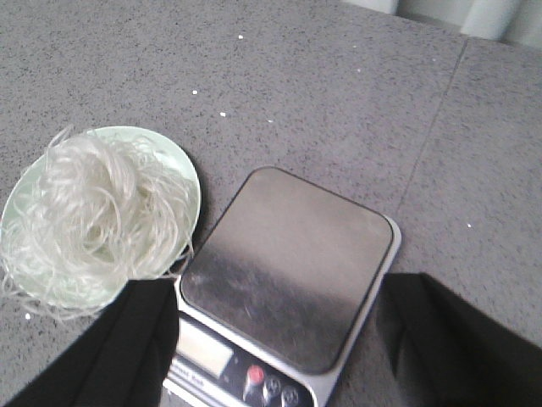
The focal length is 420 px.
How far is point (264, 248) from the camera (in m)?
0.346
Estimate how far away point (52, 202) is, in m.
0.335
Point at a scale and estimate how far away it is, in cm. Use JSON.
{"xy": [277, 292], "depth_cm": 33.1}
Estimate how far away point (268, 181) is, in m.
0.373
